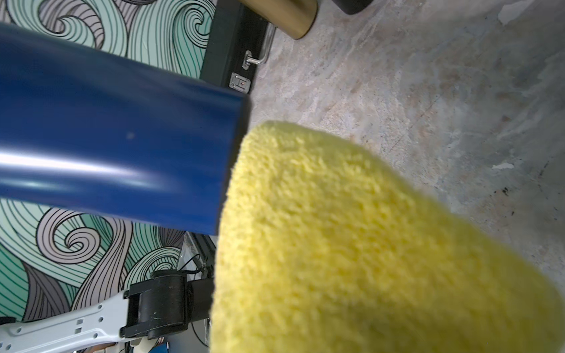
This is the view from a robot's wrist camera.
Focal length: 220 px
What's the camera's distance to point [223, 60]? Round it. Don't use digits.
forty-six centimetres
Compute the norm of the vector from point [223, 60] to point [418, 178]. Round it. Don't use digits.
forty-two centimetres
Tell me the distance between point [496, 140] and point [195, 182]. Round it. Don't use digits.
twenty-one centimetres
